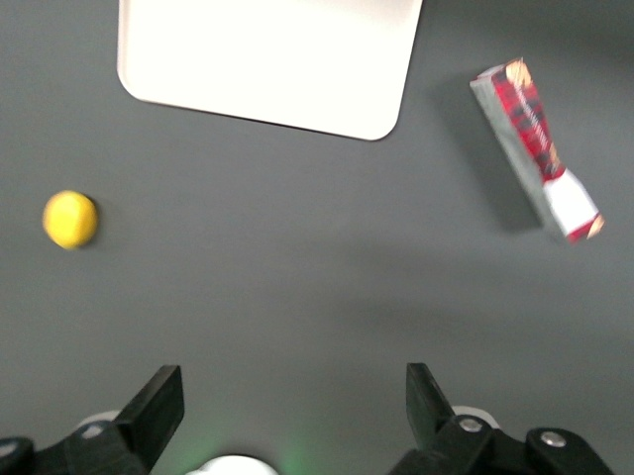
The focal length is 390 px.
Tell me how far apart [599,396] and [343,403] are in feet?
1.351

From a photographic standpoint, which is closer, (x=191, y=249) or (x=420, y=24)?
(x=420, y=24)

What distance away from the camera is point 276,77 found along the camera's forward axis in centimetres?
52.6

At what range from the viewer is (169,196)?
55.6 centimetres

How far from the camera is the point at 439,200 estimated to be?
1.798 feet

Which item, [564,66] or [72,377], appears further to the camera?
[72,377]

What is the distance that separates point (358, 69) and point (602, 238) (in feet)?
1.404

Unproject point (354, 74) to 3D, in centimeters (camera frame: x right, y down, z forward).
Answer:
(4.6, -22.7, 51.7)

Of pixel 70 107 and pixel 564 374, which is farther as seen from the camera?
pixel 564 374

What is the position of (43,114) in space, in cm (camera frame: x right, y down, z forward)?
(-38.5, -17.9, 53.1)

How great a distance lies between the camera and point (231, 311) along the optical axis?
59.5 centimetres

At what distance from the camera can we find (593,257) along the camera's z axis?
0.563 meters

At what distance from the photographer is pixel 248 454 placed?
65.8 centimetres

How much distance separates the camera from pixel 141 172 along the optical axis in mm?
548

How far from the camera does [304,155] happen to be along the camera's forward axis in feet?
1.771

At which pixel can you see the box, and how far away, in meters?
(536, 149), 0.469 meters

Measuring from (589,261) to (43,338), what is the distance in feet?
2.807

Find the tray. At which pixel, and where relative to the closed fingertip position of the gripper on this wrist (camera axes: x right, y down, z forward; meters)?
(268, 59), offset (-0.057, -0.302, 0.357)

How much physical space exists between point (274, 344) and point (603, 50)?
0.612 metres
